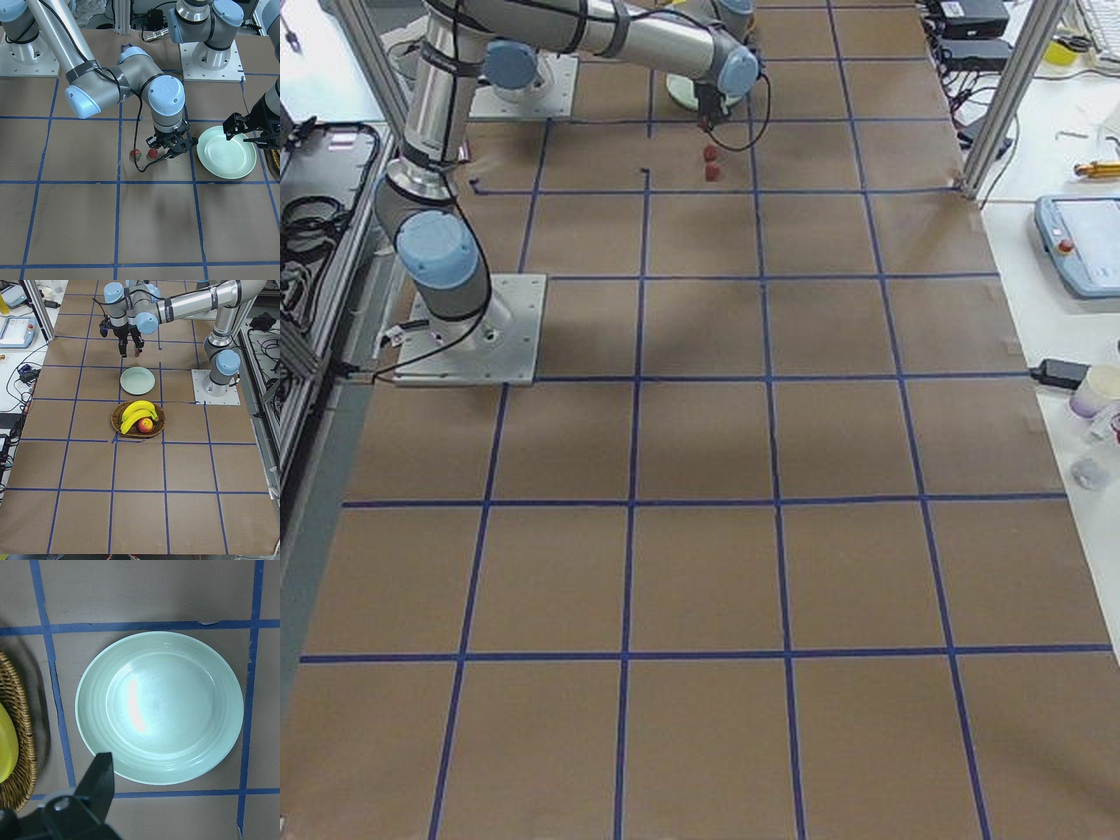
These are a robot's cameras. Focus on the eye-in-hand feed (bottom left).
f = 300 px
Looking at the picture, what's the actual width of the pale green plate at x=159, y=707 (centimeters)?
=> 19.6
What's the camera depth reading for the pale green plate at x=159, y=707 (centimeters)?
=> 36.7
